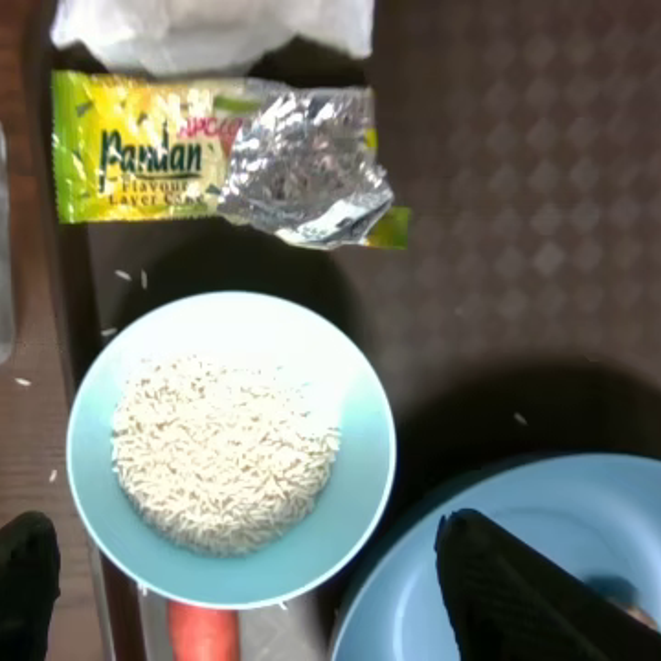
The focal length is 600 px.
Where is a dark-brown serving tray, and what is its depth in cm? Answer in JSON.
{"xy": [559, 329], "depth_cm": 26.3}
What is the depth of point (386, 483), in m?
0.216
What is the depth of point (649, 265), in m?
0.261
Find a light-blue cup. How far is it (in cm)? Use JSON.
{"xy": [235, 327], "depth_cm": 23.1}
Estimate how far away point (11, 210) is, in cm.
24.6
